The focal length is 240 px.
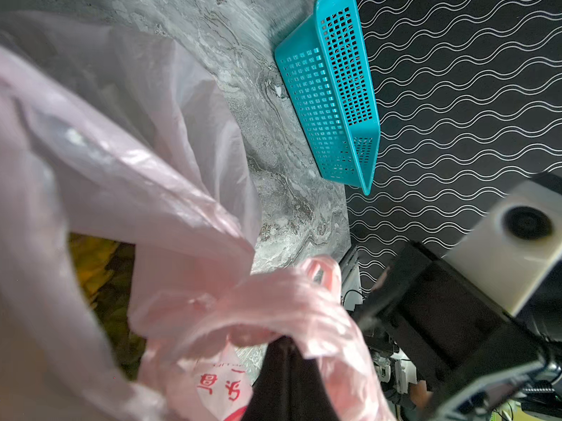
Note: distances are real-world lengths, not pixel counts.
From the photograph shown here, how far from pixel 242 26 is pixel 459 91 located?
517 millimetres

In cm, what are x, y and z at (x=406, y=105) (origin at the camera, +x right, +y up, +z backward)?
(33.0, 26.0, -60.0)

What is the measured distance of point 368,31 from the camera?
609mm

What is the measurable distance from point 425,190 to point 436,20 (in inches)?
14.93

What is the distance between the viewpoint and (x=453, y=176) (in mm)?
577

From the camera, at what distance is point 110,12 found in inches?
7.88

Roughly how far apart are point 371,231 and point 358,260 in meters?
0.105

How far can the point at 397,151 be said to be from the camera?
0.637 metres

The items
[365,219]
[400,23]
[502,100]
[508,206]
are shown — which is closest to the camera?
[508,206]

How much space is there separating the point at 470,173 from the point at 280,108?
19.43 inches

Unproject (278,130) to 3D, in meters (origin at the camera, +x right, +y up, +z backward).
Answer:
(-0.004, 0.131, -0.407)

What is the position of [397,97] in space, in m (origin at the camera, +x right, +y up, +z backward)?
(0.310, 0.282, -0.606)

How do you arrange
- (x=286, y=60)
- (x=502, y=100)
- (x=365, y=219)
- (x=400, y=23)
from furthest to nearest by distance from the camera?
(x=365, y=219) → (x=400, y=23) → (x=502, y=100) → (x=286, y=60)

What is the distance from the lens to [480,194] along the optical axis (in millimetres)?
554

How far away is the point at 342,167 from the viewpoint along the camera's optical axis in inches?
19.11

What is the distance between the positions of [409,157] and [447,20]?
0.299 metres

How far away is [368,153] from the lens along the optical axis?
598 millimetres

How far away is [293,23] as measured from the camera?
0.457 metres

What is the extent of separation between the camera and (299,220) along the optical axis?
0.464 m

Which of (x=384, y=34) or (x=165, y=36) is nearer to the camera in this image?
(x=165, y=36)

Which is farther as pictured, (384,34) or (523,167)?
(384,34)

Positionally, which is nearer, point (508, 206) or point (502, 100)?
point (508, 206)

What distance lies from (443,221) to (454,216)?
0.091 feet
